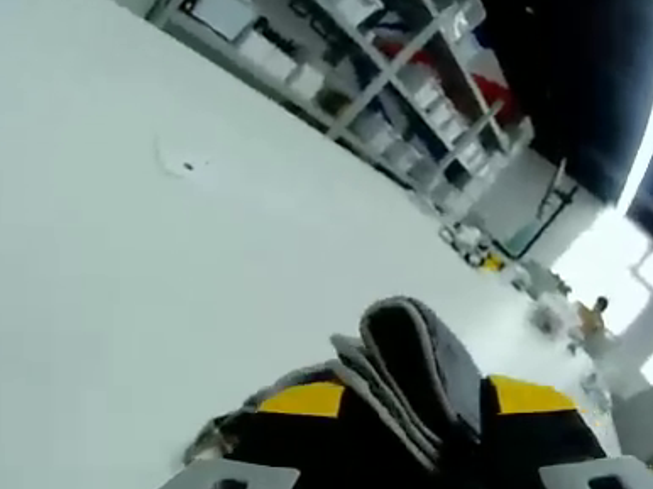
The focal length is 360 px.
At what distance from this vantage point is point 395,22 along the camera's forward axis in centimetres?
269.0

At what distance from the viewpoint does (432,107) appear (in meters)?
2.925

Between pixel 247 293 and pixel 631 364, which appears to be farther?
pixel 631 364

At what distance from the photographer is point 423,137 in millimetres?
4043

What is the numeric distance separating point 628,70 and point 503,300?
111.87 inches

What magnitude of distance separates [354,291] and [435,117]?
3.083m

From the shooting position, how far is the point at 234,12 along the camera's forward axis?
5.801 ft

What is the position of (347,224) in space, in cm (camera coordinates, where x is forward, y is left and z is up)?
(53.2, -3.1, 3.0)

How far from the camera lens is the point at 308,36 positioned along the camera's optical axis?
97.86 inches

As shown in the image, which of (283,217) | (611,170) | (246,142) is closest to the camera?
(283,217)

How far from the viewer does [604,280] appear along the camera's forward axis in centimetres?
449.1

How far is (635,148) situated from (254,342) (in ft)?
14.782

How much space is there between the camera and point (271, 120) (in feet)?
2.396

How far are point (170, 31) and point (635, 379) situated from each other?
716.4cm

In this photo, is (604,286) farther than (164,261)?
Yes

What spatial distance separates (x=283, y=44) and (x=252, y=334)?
2752 mm

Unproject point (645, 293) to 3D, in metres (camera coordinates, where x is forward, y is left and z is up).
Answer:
(4.026, -4.988, -0.916)

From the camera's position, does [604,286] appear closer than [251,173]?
No

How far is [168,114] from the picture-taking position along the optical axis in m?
0.368

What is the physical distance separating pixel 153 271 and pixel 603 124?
4.525 meters

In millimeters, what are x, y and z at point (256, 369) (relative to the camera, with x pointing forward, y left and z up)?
(188, 41, -68)

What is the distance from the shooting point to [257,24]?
2229 millimetres

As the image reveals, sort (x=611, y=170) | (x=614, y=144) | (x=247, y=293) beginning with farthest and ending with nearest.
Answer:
1. (x=611, y=170)
2. (x=614, y=144)
3. (x=247, y=293)
